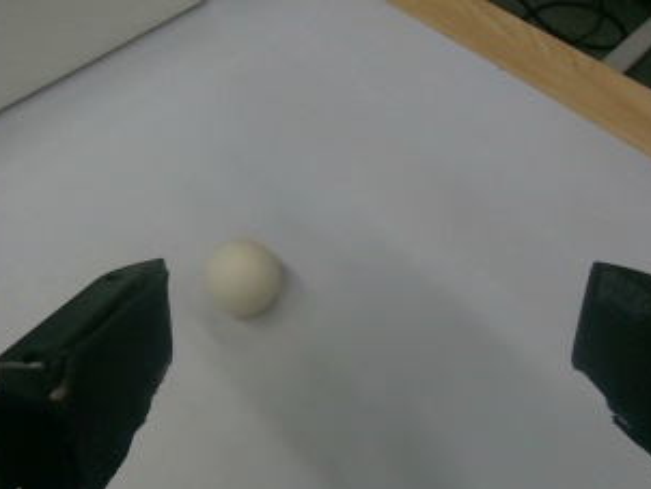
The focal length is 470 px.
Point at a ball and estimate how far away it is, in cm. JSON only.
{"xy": [240, 278], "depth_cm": 22.7}
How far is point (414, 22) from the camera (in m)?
0.38
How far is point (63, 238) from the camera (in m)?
0.27
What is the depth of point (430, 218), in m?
0.29
